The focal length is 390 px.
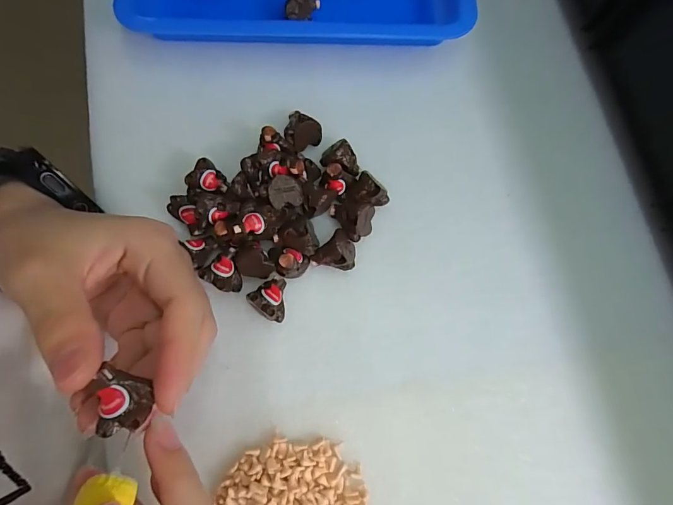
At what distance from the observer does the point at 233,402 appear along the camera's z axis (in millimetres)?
208

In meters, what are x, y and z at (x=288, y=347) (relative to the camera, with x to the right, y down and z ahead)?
(-0.027, 0.053, 0.221)

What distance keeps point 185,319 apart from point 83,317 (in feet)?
0.113

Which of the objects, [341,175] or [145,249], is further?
[341,175]

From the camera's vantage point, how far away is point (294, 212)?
0.219 meters

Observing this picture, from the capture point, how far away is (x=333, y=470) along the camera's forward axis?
0.197m

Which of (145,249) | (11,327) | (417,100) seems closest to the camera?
(145,249)

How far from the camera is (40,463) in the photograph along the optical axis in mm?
178

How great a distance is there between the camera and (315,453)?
198 millimetres

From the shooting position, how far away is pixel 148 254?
16.5cm

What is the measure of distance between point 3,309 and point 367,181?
19.1cm

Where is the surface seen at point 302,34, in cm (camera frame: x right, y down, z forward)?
(-2.0, -13.0, 23.4)

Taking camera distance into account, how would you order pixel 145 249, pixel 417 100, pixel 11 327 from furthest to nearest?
pixel 417 100 → pixel 11 327 → pixel 145 249

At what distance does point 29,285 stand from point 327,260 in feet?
0.425

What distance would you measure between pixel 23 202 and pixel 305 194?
0.445 feet

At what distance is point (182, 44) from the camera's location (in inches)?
10.36

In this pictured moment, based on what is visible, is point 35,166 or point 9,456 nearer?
point 9,456

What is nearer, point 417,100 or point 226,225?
point 226,225

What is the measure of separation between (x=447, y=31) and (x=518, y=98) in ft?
0.293

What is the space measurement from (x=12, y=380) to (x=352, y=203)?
7.28 inches

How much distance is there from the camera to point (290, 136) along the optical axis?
0.758ft

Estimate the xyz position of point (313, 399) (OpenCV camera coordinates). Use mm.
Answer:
(-13, 81, 217)

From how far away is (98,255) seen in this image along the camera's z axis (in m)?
0.162
